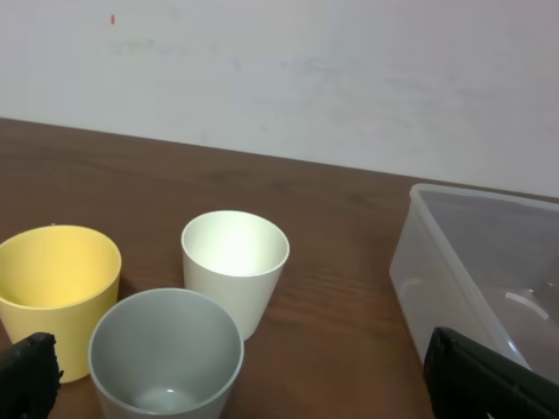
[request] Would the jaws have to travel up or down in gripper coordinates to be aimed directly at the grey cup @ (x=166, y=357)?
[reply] down
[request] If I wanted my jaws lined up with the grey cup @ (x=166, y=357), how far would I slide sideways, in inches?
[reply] 1.7 left
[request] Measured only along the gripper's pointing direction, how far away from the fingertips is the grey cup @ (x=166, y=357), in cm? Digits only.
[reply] 11.0
